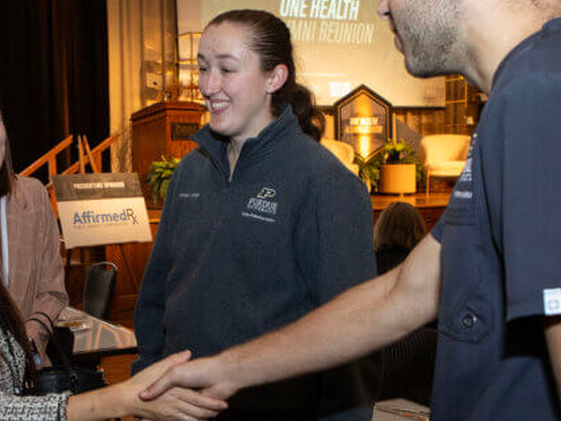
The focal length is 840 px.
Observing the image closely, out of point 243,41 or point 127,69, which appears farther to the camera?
point 127,69

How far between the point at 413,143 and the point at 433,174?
0.75 m

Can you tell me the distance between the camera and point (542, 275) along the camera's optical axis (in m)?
0.87

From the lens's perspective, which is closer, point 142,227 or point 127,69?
point 142,227

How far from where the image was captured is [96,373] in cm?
194

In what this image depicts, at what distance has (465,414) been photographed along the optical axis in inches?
41.7

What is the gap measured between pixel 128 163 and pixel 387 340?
10.1 metres

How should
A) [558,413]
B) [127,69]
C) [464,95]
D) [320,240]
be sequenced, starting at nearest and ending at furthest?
[558,413] → [320,240] → [127,69] → [464,95]

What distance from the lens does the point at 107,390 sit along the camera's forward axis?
174cm

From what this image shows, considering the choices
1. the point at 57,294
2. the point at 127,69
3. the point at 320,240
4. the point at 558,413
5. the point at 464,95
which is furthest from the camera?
the point at 464,95

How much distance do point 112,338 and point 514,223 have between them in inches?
110

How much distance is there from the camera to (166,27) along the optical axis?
39.4 ft

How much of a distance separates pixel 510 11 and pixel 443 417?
0.52m

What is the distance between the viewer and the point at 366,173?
11.4 meters

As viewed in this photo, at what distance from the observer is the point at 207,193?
220cm

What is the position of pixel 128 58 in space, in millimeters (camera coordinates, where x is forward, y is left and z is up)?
(11726, 2136, 2109)

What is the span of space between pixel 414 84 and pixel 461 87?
0.85 meters

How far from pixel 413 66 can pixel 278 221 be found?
80cm

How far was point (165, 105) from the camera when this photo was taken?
9.69m

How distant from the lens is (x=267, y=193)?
204 centimetres

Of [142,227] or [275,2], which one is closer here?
[142,227]

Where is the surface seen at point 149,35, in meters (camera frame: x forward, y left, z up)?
(11.87, 1.87, 2.44)

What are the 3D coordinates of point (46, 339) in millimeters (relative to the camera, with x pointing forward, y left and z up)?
(2953, 855, -470)
